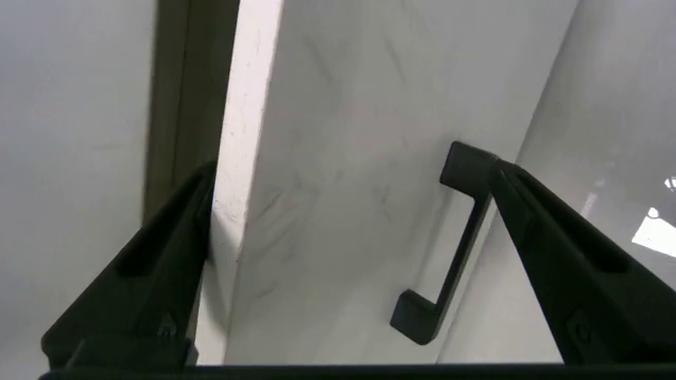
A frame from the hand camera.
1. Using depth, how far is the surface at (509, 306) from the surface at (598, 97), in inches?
6.0
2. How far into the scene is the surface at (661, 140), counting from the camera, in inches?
7.3
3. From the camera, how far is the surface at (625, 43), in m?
0.190
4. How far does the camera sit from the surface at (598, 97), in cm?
20.1
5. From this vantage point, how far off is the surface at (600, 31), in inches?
7.7
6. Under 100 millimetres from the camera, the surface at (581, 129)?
No
